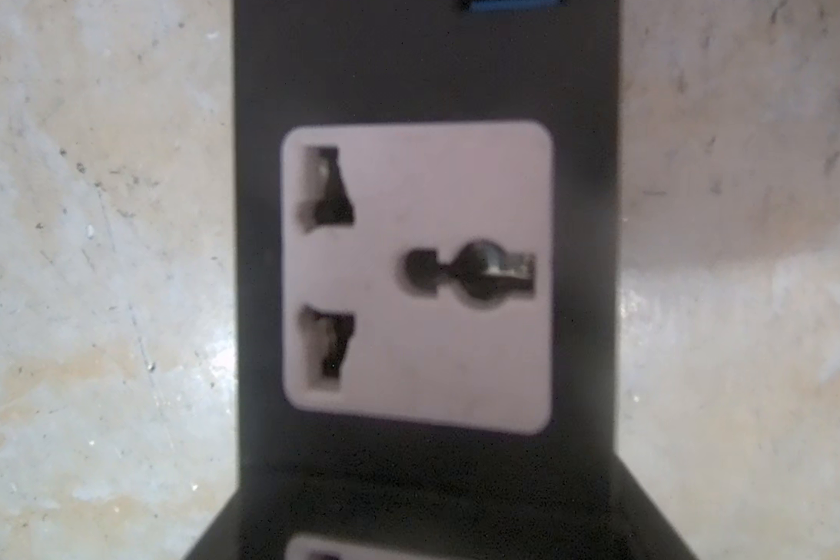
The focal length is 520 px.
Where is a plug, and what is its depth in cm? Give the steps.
Location: (416, 207)
Edge pixels: (283, 277), (552, 277)
Apparent size = 552 - 283 = 269 px
Physical size ~ 3.4 cm
Depth = focal length * physical size / apparent size = 520 * 3.4 / 269 = 6.6 cm
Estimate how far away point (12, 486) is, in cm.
17.6
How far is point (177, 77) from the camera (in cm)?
12.8
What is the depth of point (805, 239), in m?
0.121
